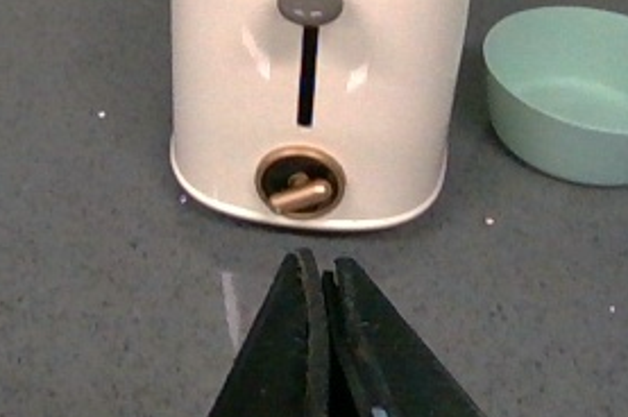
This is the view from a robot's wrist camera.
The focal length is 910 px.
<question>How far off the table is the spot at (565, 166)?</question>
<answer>16 millimeters.</answer>
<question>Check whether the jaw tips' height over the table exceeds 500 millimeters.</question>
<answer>No.</answer>
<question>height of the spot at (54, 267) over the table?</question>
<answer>0 millimeters.</answer>
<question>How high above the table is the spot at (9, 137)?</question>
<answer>0 millimeters.</answer>
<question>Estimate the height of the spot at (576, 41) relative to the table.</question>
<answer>27 millimeters.</answer>
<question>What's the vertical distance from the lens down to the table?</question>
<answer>291 millimeters.</answer>
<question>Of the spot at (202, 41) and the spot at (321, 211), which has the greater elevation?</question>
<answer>The spot at (202, 41).</answer>
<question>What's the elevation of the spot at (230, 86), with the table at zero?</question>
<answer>85 millimeters.</answer>
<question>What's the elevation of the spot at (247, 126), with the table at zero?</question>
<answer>67 millimeters.</answer>
